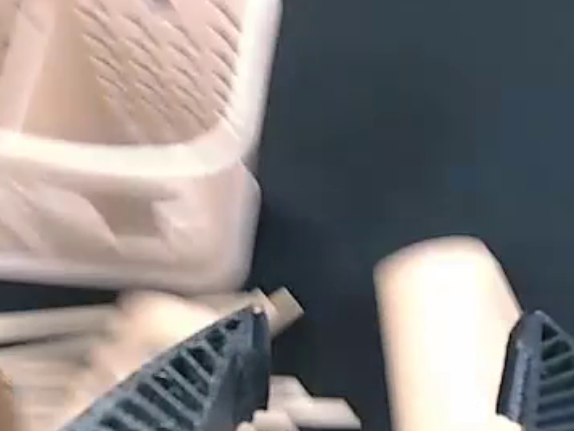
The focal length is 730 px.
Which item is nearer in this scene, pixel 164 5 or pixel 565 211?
pixel 164 5

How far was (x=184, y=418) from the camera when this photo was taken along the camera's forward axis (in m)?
0.10

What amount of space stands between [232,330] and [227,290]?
213mm

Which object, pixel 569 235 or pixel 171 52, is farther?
pixel 569 235

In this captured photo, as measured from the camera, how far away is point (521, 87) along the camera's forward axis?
372 mm

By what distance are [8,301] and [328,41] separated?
0.654ft

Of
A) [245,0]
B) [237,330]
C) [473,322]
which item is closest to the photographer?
[237,330]

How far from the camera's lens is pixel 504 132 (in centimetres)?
36.4

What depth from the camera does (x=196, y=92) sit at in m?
0.30

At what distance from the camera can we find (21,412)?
0.32 meters

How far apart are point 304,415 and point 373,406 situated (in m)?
0.03

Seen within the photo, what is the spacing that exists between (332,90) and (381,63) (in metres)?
0.03

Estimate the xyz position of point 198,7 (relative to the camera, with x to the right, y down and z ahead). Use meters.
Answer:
(-0.031, -0.073, 0.256)

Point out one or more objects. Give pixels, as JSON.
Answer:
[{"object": "basket", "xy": [49, 103]}]

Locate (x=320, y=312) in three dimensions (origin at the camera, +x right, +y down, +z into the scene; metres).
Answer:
(0.016, 0.045, 0.336)

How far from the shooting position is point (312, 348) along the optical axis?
0.33m

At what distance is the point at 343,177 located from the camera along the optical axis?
0.35 m

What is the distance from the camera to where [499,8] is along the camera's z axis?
384 millimetres
